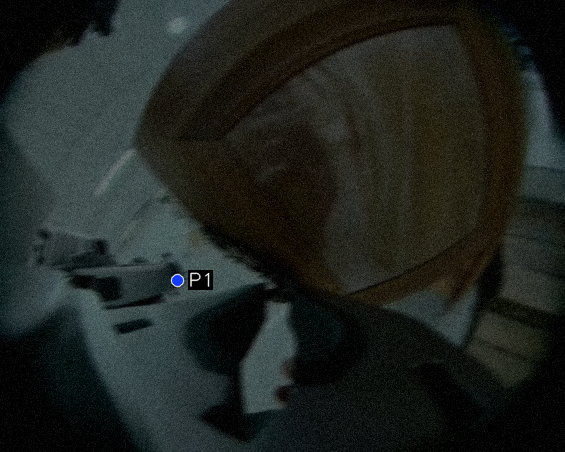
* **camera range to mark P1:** 9.9 centimetres
